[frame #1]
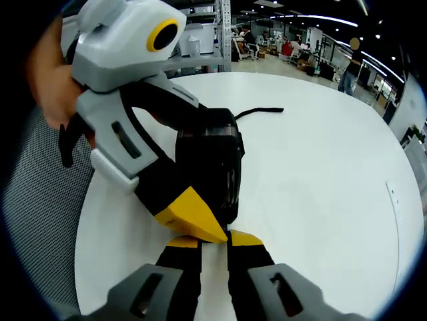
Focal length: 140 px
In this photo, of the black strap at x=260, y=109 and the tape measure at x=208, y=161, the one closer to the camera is the tape measure.
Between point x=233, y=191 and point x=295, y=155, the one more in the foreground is point x=233, y=191.
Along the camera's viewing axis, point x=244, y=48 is 2756 mm out.
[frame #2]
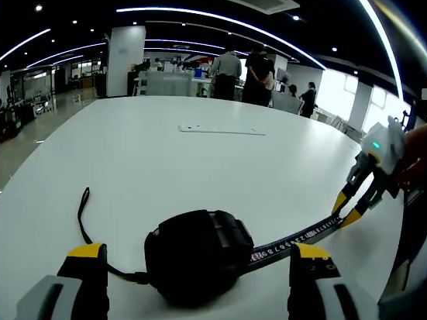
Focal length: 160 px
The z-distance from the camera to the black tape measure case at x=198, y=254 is 82 mm.
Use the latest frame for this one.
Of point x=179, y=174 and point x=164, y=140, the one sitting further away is point x=164, y=140.
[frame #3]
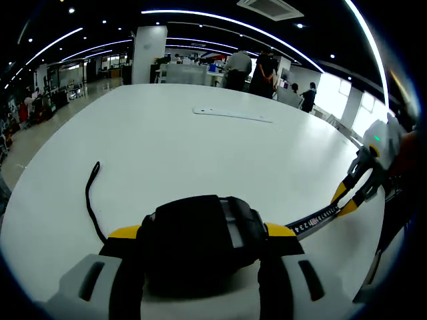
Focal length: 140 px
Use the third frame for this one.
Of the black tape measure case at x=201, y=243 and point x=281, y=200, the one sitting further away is point x=281, y=200.
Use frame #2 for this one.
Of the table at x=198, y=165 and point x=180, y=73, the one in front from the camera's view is the table at x=198, y=165.
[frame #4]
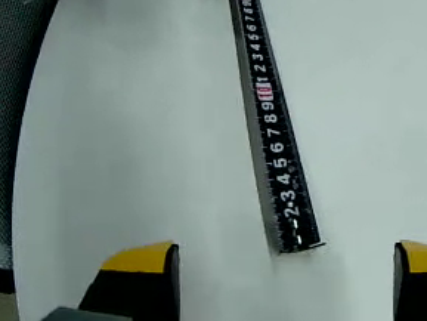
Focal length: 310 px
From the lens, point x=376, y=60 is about 204 mm away.
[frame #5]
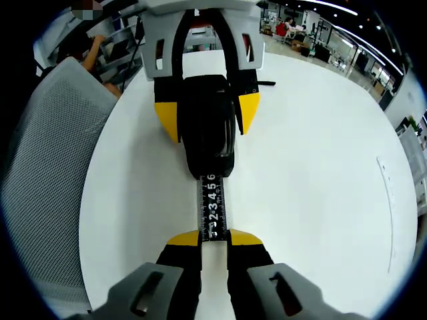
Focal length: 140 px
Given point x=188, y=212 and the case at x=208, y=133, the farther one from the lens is point x=188, y=212.
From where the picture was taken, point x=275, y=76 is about 253 mm away.
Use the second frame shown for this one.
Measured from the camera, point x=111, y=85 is 3991 mm away.
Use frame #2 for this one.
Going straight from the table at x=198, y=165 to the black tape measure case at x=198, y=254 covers 230 mm.
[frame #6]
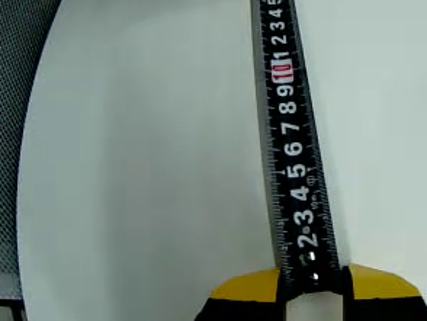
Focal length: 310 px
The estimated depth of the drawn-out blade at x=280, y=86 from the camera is 134 mm.
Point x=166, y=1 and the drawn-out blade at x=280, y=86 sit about 117 mm from each other.
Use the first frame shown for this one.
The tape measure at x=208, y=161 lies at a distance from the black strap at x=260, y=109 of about 195 mm.
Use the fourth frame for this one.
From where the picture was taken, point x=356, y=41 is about 212 mm away.
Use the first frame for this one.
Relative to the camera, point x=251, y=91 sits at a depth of 286 mm.
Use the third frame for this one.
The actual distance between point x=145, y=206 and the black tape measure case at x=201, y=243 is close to 115 mm.
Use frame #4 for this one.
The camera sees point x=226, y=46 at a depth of 228 mm.
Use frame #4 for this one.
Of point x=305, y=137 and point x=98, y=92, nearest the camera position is point x=305, y=137.
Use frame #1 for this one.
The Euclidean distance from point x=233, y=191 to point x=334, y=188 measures 153 mm.
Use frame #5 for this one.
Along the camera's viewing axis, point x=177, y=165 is 156 mm out.
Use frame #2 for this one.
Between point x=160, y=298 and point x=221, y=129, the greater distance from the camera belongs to point x=221, y=129.
